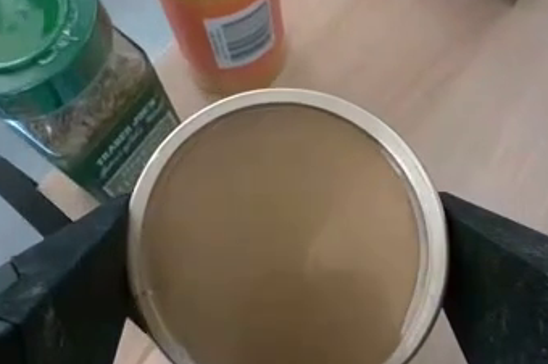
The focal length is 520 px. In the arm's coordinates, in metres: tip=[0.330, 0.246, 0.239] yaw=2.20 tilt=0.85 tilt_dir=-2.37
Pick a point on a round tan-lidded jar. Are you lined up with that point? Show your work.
Round tan-lidded jar: at (276, 232)
Going straight down, the gripper lands at: (275, 215)
Error right in the image ≈ 0.000 m
Error up in the image ≈ -0.006 m
Image right, in the arm's axes = (cos(yaw), sin(yaw)) = (cos(2.20), sin(2.20)) = (-0.589, 0.808)
Image up, in the arm's axes = (-sin(yaw), cos(yaw)) = (-0.808, -0.589)
Move = error right * image right + error up * image up = 0.000 * (-0.589, 0.808) + (-0.006) * (-0.808, -0.589) = (0.005, 0.004) m
Goal = tip + move = (0.330, 0.246) + (0.005, 0.004) = (0.335, 0.250) m
Length of the move = sqrt(0.005^2 + 0.004^2) = 0.006 m
Lined up (within 0.02 m)? 0.006 < 0.02, so yes
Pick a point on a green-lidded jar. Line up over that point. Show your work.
Green-lidded jar: at (39, 57)
Going straight down, the gripper lands at: (275, 215)
Error right in the image ≈ -0.056 m
Error up in the image ≈ 0.041 m
Image right, in the arm's axes = (cos(yaw), sin(yaw)) = (cos(2.20), sin(2.20)) = (-0.589, 0.808)
Image up, in the arm's axes = (-sin(yaw), cos(yaw)) = (-0.808, -0.589)
Move = error right * image right + error up * image up = -0.056 * (-0.589, 0.808) + 0.041 * (-0.808, -0.589) = (0.000, -0.069) m
Goal = tip + move = (0.330, 0.246) + (0.000, -0.069) = (0.330, 0.177) m
Length of the move = sqrt(0.000^2 + (-0.069)^2) = 0.069 m
Lined up already (within 0.02 m)? 0.069 >= 0.02, so no
